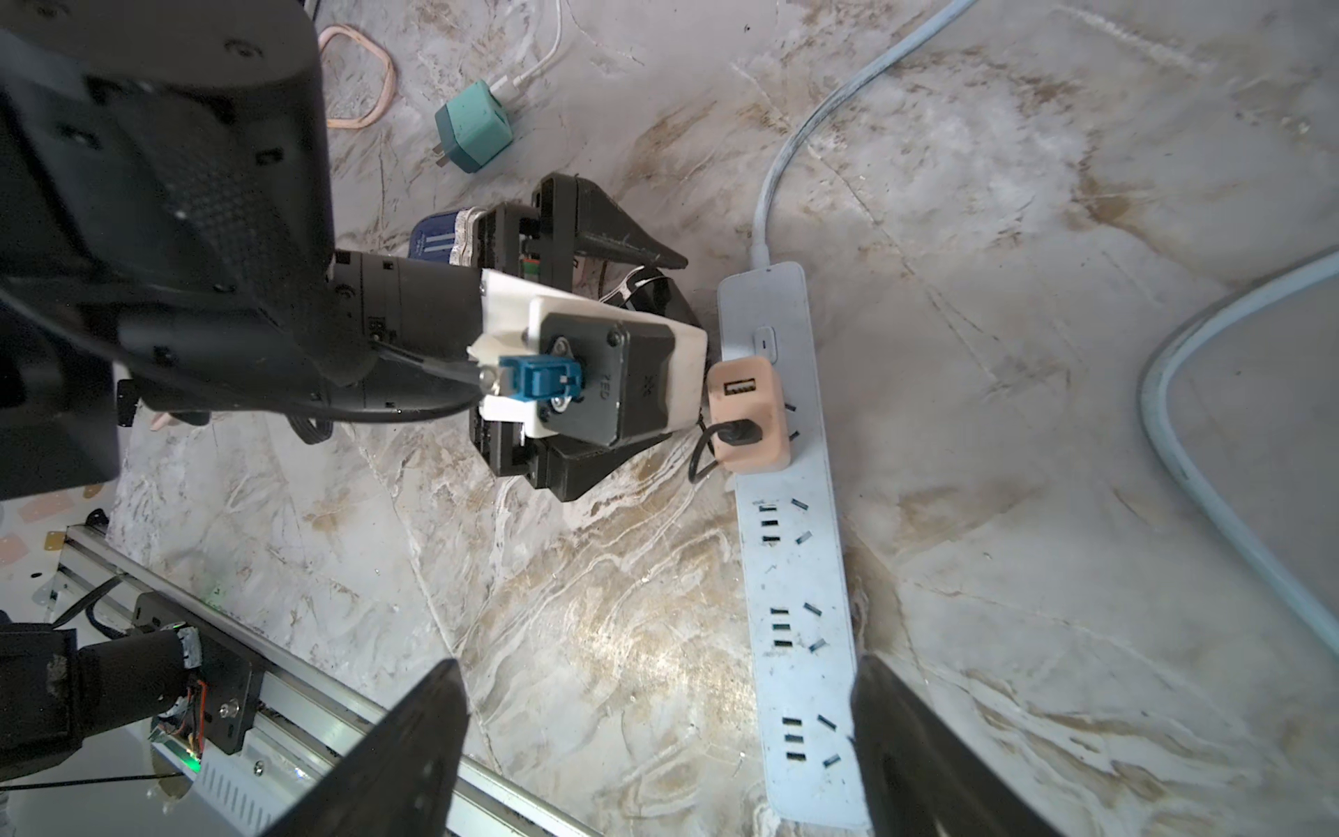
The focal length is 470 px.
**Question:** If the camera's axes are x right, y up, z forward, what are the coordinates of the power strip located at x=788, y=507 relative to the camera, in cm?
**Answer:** (5.8, -3.9, 21.1)

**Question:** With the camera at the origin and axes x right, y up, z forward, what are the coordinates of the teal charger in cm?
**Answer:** (-13.0, 18.6, 33.4)

